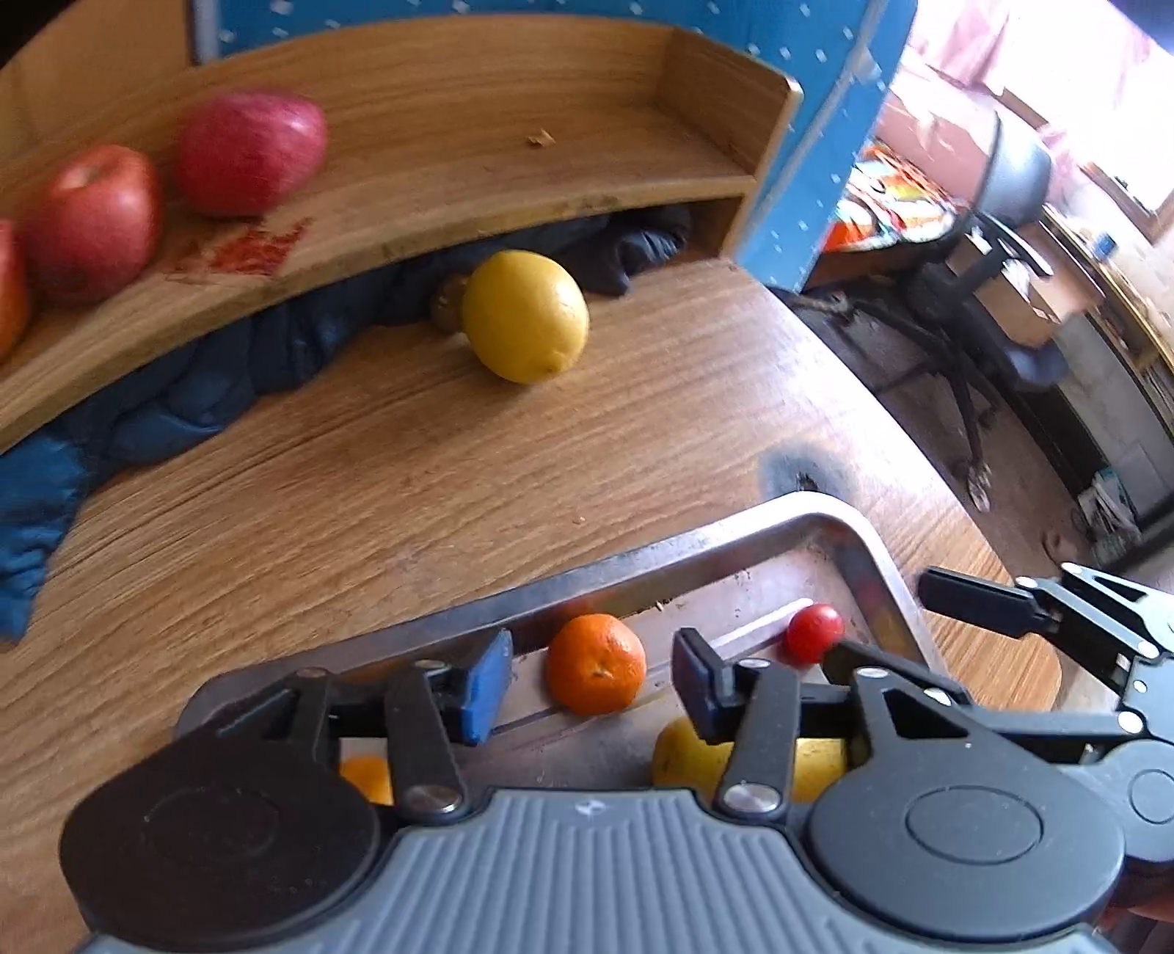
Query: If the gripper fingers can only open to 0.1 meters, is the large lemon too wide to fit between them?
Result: no
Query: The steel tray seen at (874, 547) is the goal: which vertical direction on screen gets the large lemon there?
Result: down
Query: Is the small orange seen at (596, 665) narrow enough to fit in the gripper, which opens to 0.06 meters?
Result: yes
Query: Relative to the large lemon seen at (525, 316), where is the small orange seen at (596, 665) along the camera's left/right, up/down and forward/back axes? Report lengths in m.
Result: right: 0.029 meters, then down: 0.128 meters, then back: 0.046 meters
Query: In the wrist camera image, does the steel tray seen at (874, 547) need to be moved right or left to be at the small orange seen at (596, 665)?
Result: left
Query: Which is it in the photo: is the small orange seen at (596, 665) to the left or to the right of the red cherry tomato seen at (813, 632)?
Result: left
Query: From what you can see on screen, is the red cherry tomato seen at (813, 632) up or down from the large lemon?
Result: down
